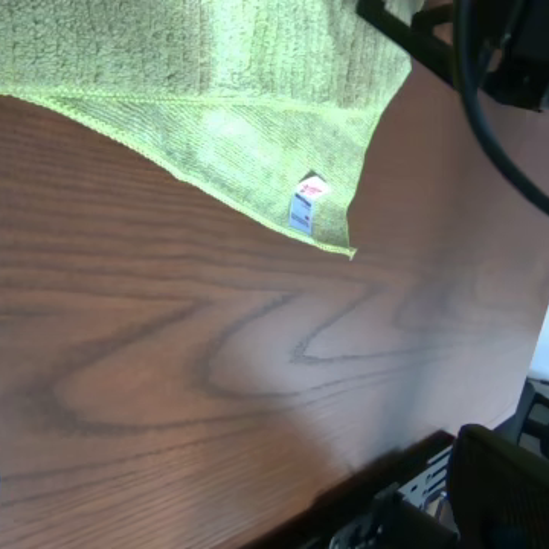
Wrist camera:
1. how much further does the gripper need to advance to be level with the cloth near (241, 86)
The cloth near (241, 86): 19.0 cm.
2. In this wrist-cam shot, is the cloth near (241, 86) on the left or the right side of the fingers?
Right!
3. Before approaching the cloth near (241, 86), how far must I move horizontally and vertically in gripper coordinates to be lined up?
It's 1.4 cm to the right and 4.9 cm up in the gripper's frame.
